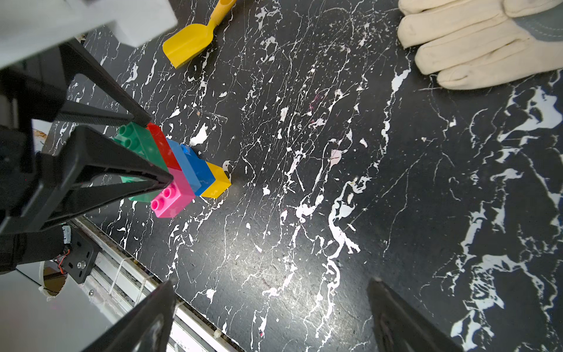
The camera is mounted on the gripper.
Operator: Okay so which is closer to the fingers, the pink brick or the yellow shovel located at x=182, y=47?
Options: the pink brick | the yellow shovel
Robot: the pink brick
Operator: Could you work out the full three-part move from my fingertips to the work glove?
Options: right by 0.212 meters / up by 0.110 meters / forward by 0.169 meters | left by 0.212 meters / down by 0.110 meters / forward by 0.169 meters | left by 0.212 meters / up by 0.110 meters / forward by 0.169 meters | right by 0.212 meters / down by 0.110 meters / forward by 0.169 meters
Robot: right by 0.212 meters / up by 0.110 meters / forward by 0.169 meters
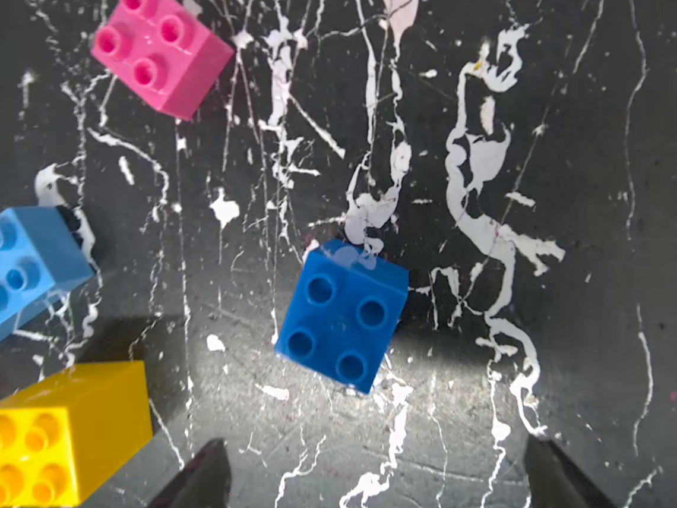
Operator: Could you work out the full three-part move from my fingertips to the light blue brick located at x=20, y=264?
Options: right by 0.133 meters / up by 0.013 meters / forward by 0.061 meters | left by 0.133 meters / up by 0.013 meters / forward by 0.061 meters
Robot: left by 0.133 meters / up by 0.013 meters / forward by 0.061 meters
